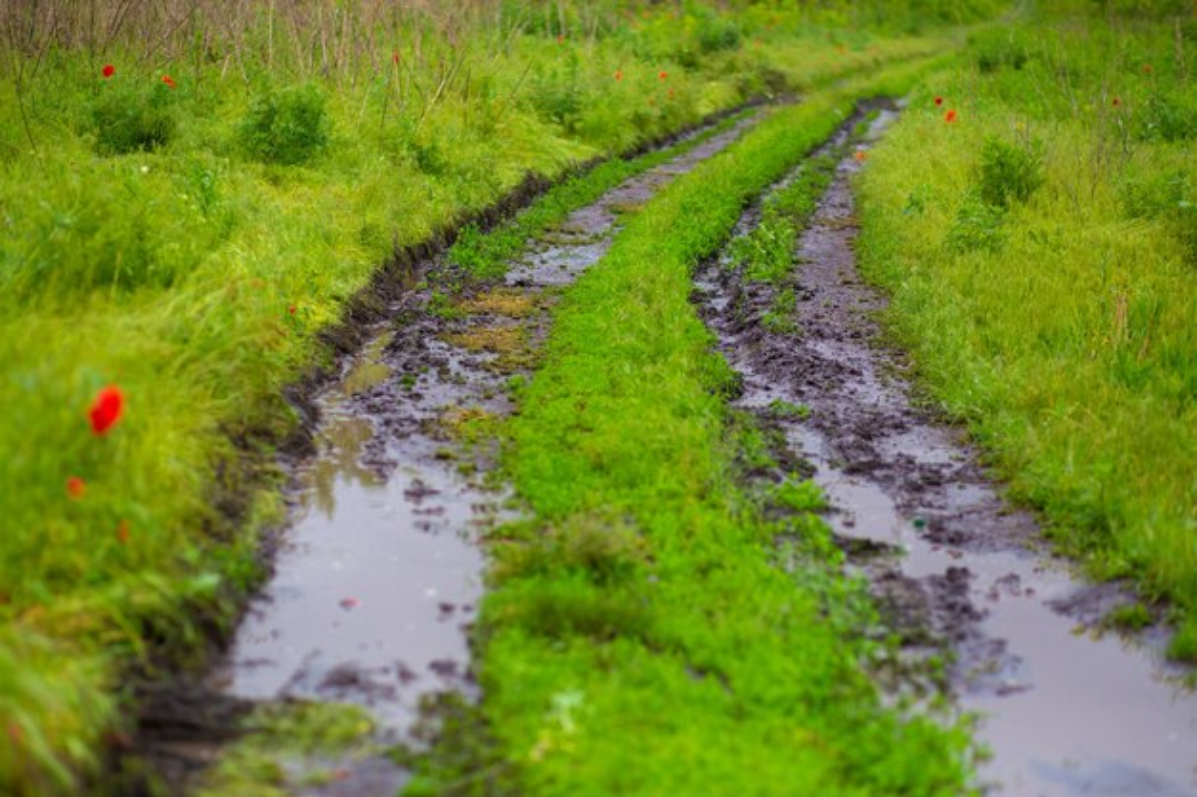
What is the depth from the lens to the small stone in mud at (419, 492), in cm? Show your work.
Edges: (403, 492), (439, 492)
Physical size parallel to the image plane ≈ 20.0 cm
Apparent size = 439 - 403 = 36 px
Focal length ≈ 1270 px
Distance = focal length · physical size / apparent size = 1270 · 20.0 / 36 = 705.6 cm
